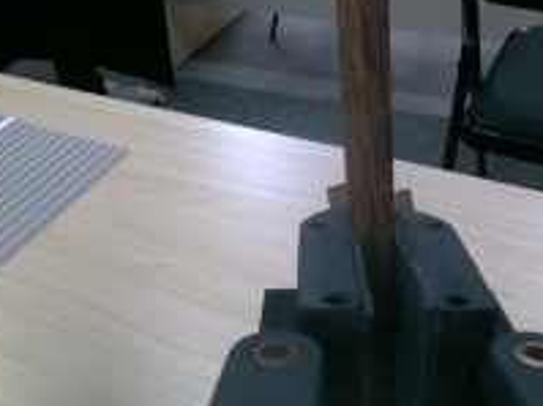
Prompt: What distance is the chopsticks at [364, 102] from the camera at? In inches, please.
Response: I'd estimate 3.5 inches.

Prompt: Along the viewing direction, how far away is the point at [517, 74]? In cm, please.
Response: 99.5 centimeters.

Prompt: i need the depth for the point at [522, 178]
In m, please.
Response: It's about 1.405 meters away.

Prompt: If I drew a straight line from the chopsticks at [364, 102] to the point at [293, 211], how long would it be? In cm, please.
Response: Just about 37.6 centimeters.

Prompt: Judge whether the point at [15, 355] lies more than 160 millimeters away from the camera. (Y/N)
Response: Y

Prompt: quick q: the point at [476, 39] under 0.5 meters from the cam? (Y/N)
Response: N

